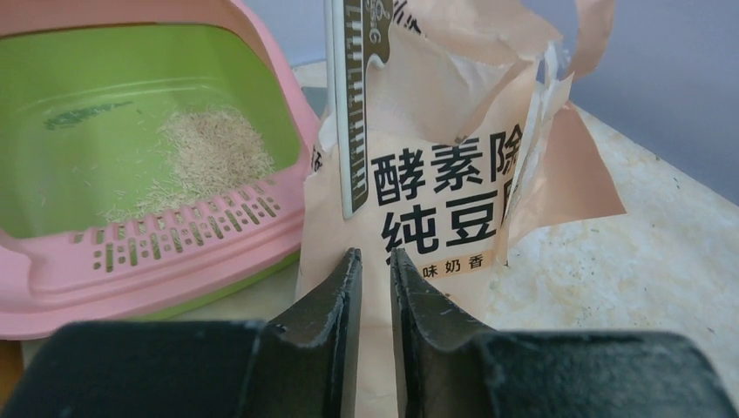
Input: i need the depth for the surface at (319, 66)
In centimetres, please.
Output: The surface at (319, 66) sits about 60.7 cm away.
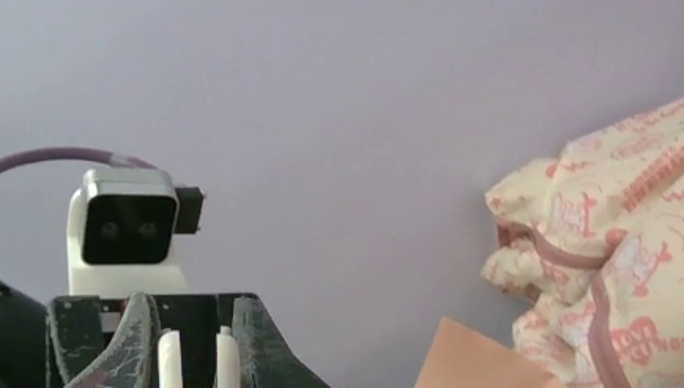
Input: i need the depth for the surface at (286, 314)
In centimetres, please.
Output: The surface at (286, 314) sits about 72.3 cm away.
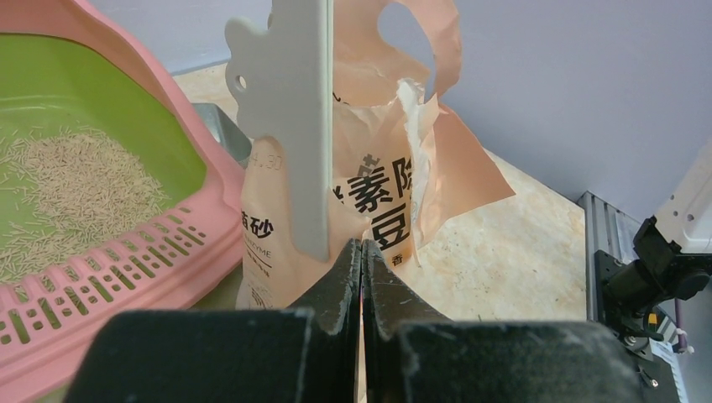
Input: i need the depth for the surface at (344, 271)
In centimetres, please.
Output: The surface at (344, 271) sits about 10.7 cm away.
